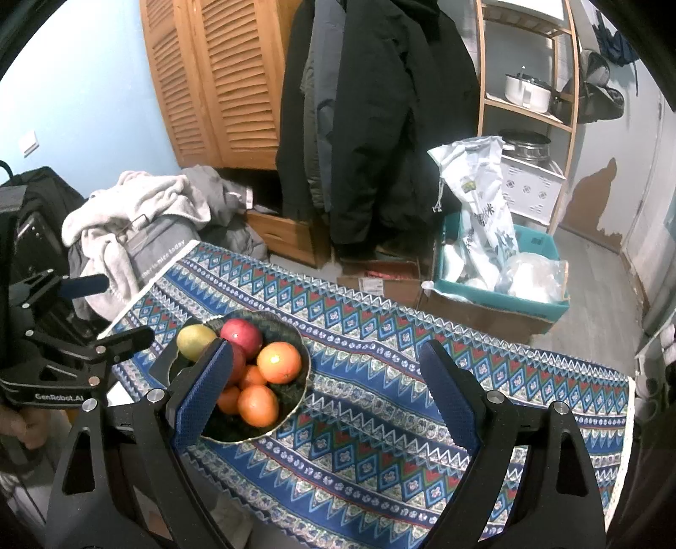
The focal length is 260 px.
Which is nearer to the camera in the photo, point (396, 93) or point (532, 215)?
point (396, 93)

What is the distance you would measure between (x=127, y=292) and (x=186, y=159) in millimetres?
783

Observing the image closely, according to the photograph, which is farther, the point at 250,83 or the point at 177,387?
the point at 250,83

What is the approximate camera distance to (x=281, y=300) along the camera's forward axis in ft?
1.64

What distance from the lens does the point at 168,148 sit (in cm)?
99.2

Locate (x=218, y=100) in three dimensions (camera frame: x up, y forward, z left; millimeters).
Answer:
(595, 697, 373)

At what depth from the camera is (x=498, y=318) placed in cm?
49.8

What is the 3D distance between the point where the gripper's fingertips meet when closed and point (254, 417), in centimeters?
24.9

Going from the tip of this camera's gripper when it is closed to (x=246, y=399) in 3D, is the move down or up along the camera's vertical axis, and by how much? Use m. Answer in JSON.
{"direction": "down", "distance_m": 0.134}

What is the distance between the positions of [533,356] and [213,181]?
103.9 centimetres

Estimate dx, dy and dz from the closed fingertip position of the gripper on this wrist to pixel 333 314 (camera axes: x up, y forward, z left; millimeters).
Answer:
(-38, 333, -11)

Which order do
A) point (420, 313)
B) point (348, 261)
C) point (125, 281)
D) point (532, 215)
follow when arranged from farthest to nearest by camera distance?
point (348, 261), point (532, 215), point (125, 281), point (420, 313)

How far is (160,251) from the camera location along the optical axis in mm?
596

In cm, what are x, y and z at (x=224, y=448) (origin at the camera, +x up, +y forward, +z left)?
(-25.7, 29.8, 14.9)

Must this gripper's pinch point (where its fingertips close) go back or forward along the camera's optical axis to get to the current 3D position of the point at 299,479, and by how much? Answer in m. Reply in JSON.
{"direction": "forward", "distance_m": 0.120}

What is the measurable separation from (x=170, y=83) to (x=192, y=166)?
420 mm

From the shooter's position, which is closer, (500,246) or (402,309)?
(402,309)

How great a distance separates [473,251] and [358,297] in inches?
11.92

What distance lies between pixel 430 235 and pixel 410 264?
0.615ft

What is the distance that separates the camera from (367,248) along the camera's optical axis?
94.7 centimetres

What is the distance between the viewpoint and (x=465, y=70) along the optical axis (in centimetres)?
46.3

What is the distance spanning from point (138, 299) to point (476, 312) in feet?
2.64

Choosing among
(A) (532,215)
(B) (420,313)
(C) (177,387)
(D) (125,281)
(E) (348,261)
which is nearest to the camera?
(C) (177,387)

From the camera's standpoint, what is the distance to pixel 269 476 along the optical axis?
269mm

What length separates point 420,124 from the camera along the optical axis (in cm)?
47.9

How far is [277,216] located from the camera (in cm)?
101.5

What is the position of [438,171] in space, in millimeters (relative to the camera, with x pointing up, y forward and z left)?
(233, 528, -256)
